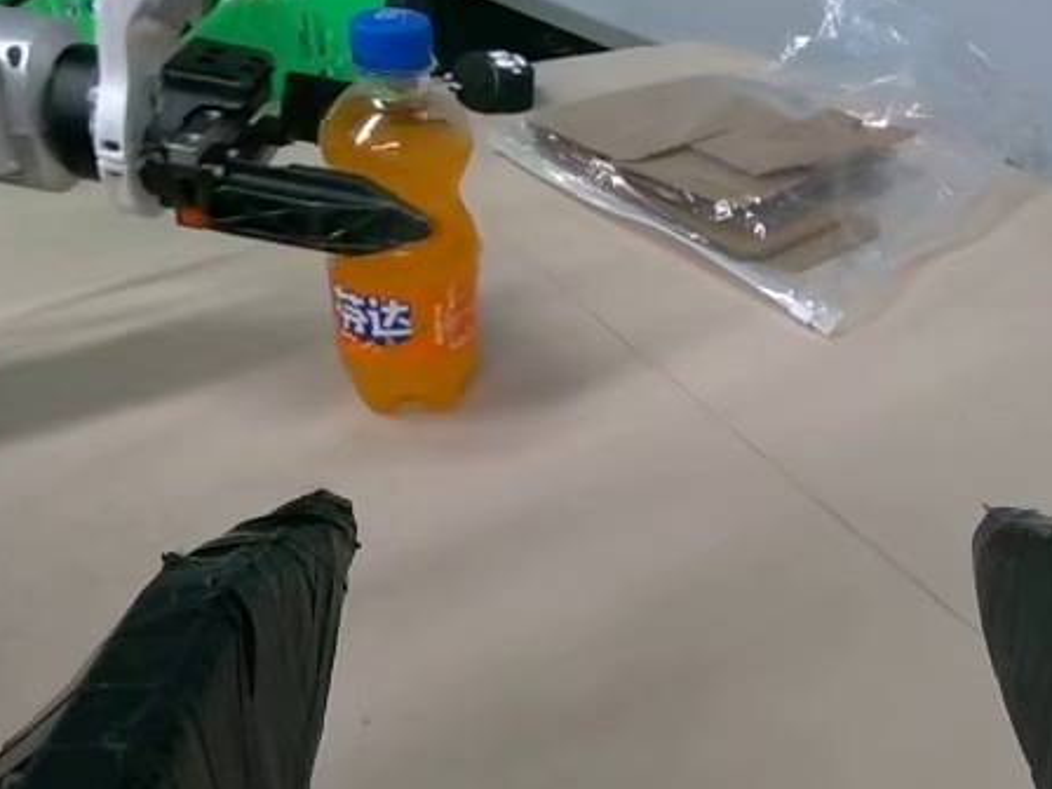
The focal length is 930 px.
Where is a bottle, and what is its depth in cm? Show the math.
Location: (398, 130)
Edge pixels: (386, 8), (413, 401)
Span in pixels = √((413 - 386)² + (401 - 8)²) = 394 px
Physical span ≈ 14.3 cm
Depth = focal length × physical span / span in pixels = 930 × 14.3 / 394 = 33.8 cm
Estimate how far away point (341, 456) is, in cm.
36.3
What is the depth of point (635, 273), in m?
0.49
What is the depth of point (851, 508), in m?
0.35
